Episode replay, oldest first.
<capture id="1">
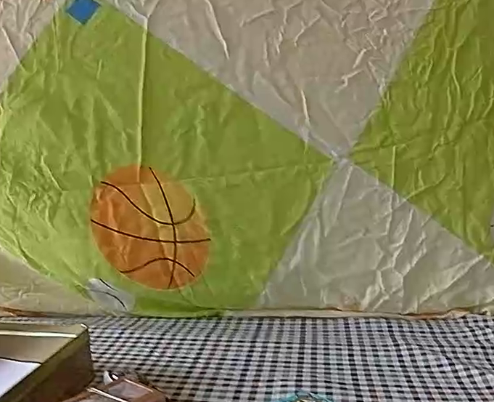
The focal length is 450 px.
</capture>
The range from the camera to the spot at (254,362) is 43.6 cm.
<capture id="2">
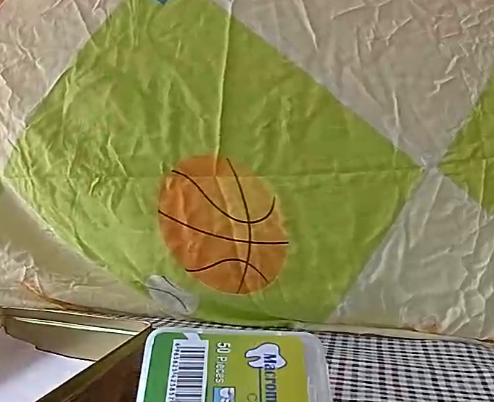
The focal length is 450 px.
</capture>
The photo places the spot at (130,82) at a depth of 52.6 cm.
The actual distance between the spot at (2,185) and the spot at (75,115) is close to 15.5 cm.
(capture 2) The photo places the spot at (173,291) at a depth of 53.5 cm.
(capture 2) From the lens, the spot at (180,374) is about 10.7 cm away.
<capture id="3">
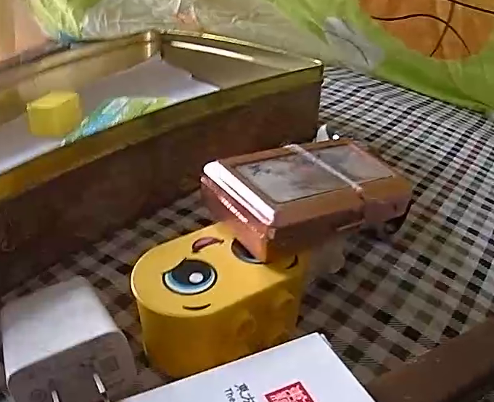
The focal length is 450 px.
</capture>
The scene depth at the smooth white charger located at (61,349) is 11.1 cm.
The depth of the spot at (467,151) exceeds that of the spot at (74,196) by 13.8 cm.
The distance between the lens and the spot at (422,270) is 19.3 cm.
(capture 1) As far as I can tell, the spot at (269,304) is 55.9 cm from the camera.
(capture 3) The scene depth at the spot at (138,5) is 54.7 cm.
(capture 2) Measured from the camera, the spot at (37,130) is 53.7 cm away.
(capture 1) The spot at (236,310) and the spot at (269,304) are 4.5 cm apart.
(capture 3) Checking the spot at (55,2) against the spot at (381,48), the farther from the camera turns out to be the spot at (55,2).
